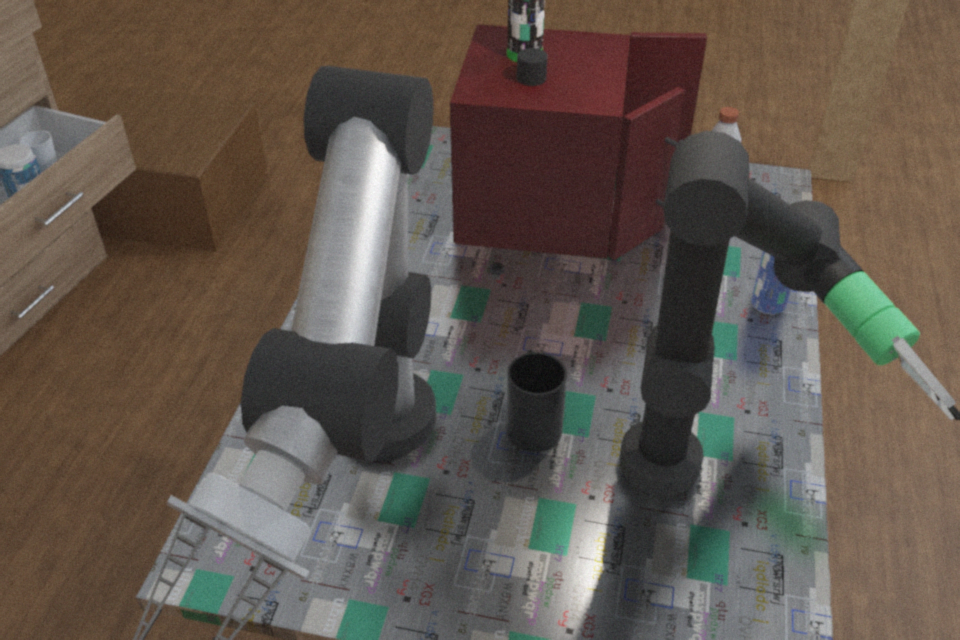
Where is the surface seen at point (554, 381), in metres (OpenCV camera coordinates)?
(0.097, 0.080, 1.274)

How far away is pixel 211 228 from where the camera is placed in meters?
2.534

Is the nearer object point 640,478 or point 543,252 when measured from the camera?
point 640,478

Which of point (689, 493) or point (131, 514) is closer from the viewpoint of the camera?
point (689, 493)

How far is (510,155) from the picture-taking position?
57.60 inches

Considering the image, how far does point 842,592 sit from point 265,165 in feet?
6.181

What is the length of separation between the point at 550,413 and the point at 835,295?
36.9 cm

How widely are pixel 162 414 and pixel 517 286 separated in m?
1.034

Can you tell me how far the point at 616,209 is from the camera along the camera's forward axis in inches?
58.98

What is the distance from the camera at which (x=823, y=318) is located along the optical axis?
2394 millimetres

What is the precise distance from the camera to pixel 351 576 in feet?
3.742

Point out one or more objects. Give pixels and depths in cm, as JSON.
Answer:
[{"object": "mug", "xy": [535, 411], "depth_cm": 122.2}]

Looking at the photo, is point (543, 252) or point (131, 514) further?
point (131, 514)

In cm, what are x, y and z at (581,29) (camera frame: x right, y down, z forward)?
(36.3, -103.9, 351.2)

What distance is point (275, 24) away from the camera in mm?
3545

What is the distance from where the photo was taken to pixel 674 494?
4.001 feet

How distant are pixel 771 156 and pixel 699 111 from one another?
0.308 meters

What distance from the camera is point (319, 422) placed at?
833 mm
